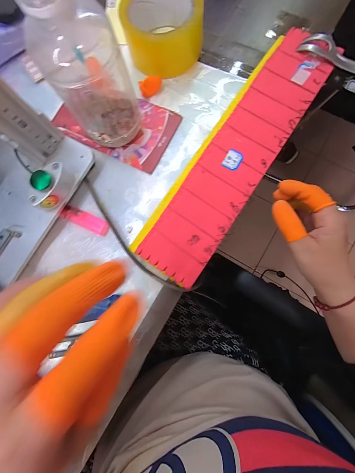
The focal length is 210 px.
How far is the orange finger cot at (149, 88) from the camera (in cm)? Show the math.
Opposite edges: (138, 85), (161, 85)
Physical size ~ 3.2 cm
Size in the image = 161 - 138 = 23 px
Distance = focal length * physical size / size in the image = 210 * 3.2 / 23 = 29.2 cm
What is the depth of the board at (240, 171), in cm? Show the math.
Opposite edges: (308, 35), (153, 267)
Physical size ~ 33.4 cm
Size in the image = sqrt((308 - 153)**2 + (267 - 35)**2) = 279 px
Distance = focal length * physical size / size in the image = 210 * 33.4 / 279 = 25.1 cm
